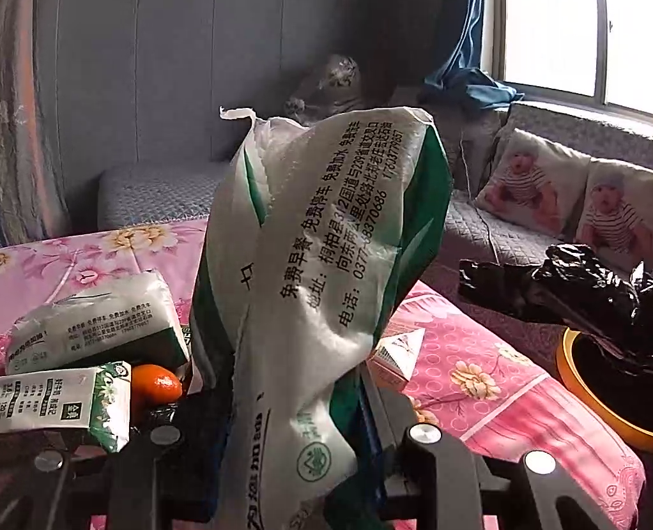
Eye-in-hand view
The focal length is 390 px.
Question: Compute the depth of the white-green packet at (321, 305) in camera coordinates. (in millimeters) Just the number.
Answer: 89

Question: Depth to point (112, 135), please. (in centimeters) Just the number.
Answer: 163.1

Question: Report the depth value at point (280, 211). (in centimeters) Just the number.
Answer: 10.0

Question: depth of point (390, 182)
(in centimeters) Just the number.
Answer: 10.4

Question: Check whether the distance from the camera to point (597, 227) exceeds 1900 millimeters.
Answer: no

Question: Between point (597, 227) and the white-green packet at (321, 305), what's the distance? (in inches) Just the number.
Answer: 54.3

